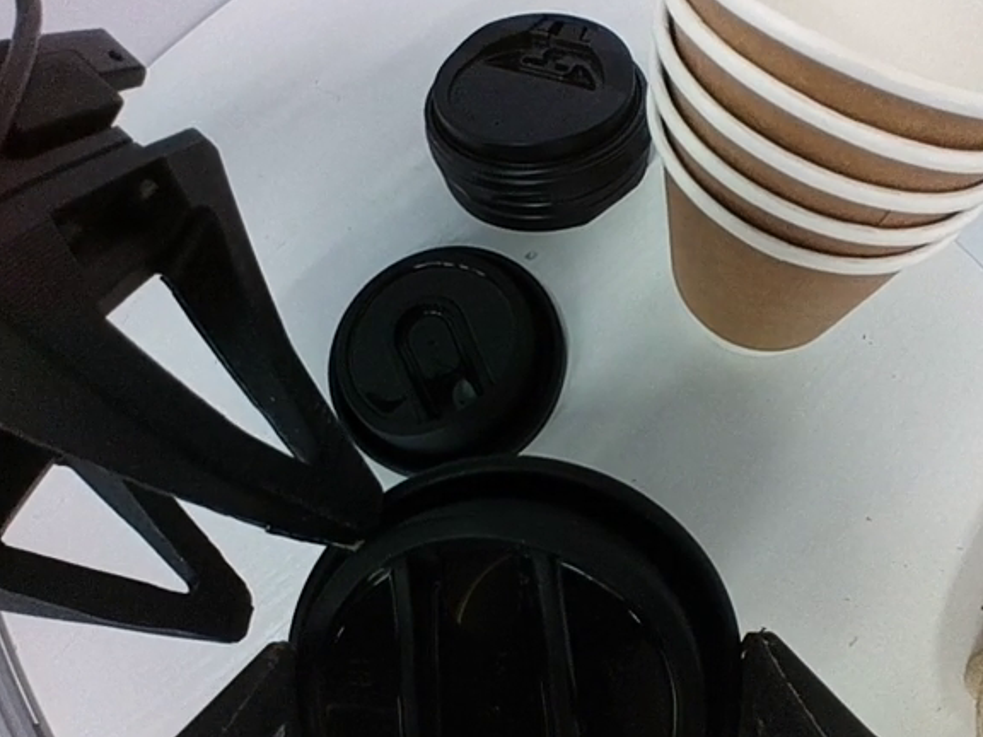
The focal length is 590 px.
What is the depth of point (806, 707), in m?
0.066
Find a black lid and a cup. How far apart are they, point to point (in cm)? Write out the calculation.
Black lid: pixel (451, 343), depth ≈ 20.1 cm
Cup: pixel (942, 58), depth ≈ 6.2 cm
Gap across the image ≈ 9.3 cm
Depth gap = 20.1 − 6.2 = 13.9 cm
Distance = √(gap across the image² + depth gap²) = √(9.3² + 13.9²) = 16.7 cm
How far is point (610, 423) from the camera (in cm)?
20.0
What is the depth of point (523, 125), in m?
0.195
